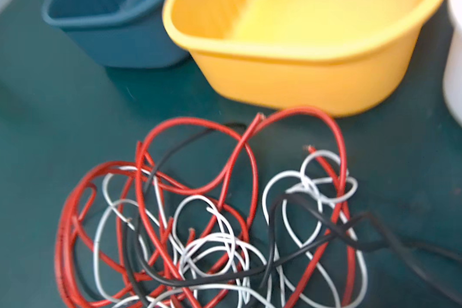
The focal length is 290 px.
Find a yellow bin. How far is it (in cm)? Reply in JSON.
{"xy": [301, 3], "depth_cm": 25.5}
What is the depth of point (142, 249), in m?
0.192
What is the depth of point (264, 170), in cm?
19.4
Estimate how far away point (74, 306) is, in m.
0.184
